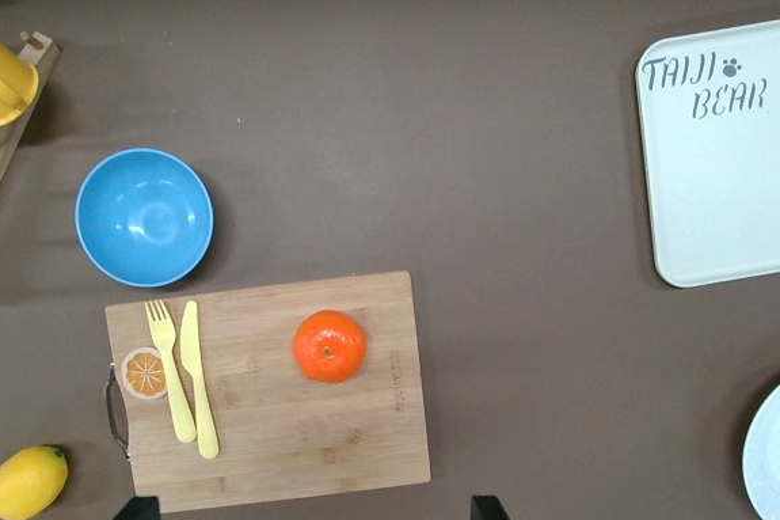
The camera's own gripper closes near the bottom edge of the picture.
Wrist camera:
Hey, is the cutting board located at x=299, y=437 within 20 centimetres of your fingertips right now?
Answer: Nope.
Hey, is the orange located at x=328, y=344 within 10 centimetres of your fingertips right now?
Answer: Nope.
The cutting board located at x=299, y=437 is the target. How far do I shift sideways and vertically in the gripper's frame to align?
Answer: Left by 4.7 centimetres, down by 11.6 centimetres.
